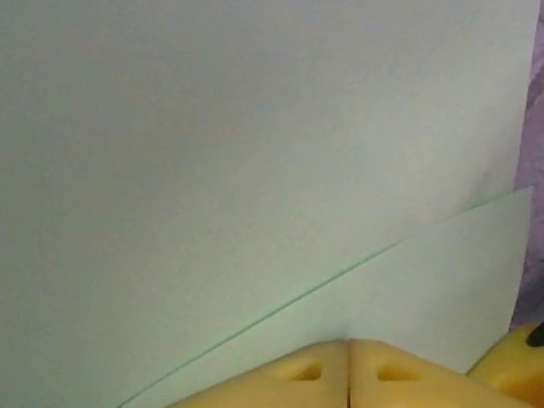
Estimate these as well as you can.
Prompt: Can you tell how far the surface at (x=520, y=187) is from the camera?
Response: 12.3 cm

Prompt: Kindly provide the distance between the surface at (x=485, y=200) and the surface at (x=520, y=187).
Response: 1.2 cm

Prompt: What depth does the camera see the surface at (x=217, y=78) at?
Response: 6.6 cm

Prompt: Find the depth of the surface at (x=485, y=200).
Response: 11.6 cm

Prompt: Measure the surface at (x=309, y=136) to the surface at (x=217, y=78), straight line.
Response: 1.7 cm

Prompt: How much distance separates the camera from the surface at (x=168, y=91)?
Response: 6.2 cm

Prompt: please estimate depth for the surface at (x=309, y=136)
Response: 7.9 cm

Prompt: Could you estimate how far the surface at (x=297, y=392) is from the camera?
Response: 7.6 cm

